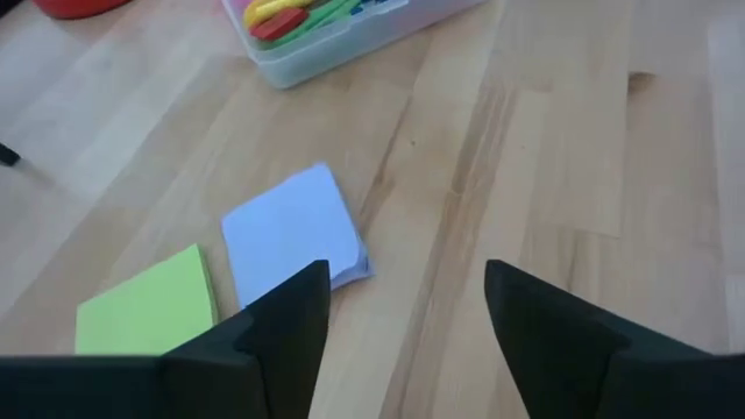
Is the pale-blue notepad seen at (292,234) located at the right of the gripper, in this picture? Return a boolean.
False

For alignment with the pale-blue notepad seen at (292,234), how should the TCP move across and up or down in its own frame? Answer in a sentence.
Move 57 mm to the left and 29 mm down.

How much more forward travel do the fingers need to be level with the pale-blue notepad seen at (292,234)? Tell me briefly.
Estimated 100 mm.

